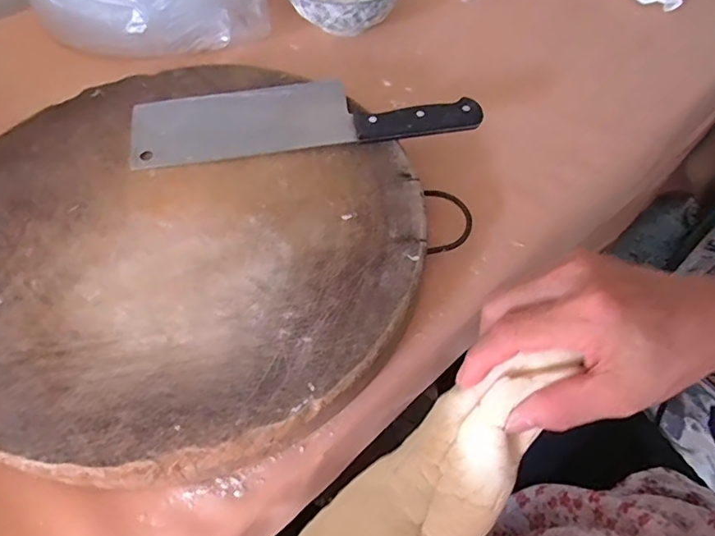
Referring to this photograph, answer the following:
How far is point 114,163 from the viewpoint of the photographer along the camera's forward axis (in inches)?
17.21

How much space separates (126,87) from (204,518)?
36.8 cm

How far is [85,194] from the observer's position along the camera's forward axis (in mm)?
423

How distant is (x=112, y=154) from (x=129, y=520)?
0.272 meters

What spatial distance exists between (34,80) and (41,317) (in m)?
0.320

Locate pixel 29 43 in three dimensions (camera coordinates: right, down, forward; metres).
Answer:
(-0.343, -0.239, 0.589)

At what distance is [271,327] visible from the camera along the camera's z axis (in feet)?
1.176

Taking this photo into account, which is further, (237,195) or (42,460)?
(237,195)

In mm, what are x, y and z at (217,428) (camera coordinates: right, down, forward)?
(-80, 95, 323)

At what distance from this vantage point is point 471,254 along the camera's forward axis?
1.369ft

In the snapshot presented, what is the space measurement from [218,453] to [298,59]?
430 millimetres

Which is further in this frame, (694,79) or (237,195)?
(694,79)

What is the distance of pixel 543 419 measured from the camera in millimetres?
230

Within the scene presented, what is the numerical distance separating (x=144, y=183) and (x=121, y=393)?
6.71 inches

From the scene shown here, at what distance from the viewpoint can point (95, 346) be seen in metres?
0.355

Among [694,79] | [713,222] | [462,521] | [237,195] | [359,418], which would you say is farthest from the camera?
[713,222]

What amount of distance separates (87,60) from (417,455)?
0.538 metres

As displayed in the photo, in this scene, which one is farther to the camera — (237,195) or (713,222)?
(713,222)

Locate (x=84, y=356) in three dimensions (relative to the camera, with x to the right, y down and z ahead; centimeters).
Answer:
(-16.9, 5.5, 35.1)

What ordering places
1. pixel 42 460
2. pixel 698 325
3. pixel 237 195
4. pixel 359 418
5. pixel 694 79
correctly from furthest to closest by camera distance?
pixel 694 79 > pixel 237 195 > pixel 359 418 > pixel 42 460 > pixel 698 325

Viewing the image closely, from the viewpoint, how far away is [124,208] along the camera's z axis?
41.6 centimetres

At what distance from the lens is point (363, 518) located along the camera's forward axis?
0.798 feet

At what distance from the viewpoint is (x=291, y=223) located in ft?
1.321
